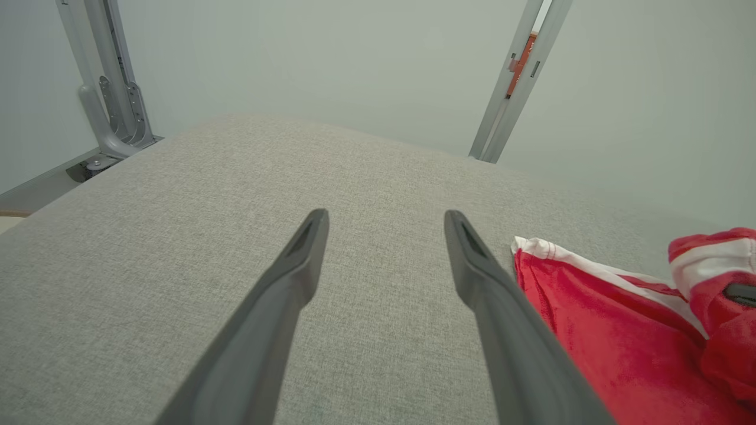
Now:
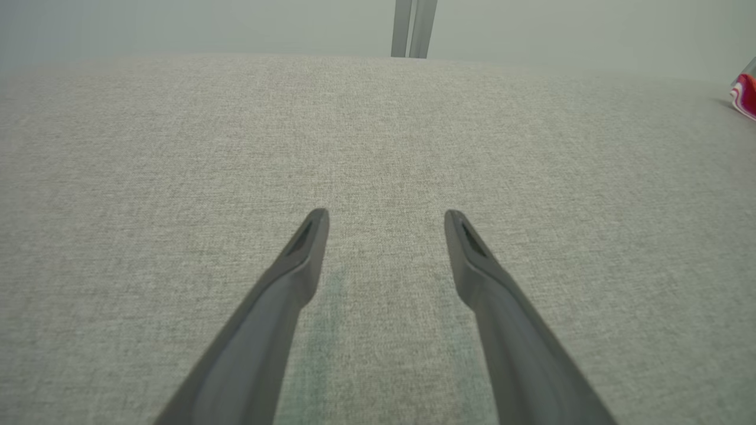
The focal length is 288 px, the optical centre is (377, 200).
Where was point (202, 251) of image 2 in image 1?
[376, 246]
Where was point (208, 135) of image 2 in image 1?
[372, 187]
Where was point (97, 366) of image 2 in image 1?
[331, 282]
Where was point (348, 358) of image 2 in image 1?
[447, 314]
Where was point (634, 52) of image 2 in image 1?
[689, 193]
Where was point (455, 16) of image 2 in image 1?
[529, 134]
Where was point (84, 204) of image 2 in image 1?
[313, 207]
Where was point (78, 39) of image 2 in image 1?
[254, 90]
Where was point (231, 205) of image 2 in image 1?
[389, 228]
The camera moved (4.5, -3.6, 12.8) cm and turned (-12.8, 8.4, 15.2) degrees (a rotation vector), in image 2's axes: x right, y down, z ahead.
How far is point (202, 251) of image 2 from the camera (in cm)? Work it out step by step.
In image 1: (376, 246)
Lens distortion: small
Corrected for the turn = (376, 246) rotated by (12.8, -8.4, -15.2) degrees = (338, 186)
Disparity in x = 338 - 202 = 136 px
Pixels from centre = 338 - 377 = -39 px
Depth = (focal length · move right - pixels from centre · move ahead) / disparity = (288 · 4.5 - (-39) · 12.8) / 136 = (1296 - (-499.2)) / 136 = 1795.2 / 136 = 13.2 cm
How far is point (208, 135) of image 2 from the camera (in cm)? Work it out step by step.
In image 1: (372, 187)
Lens distortion: small
Corrected for the turn = (372, 187) rotated by (12.8, -8.4, -15.2) degrees = (317, 128)
Disparity in x = 317 - 208 = 109 px
Pixels from centre = 317 - 377 = -60 px
Depth = (focal length · move right - pixels from centre · move ahead) / disparity = (288 · 4.5 - (-60) · 12.8) / 109 = (1296 - (-768)) / 109 = 2064 / 109 = 18.9 cm
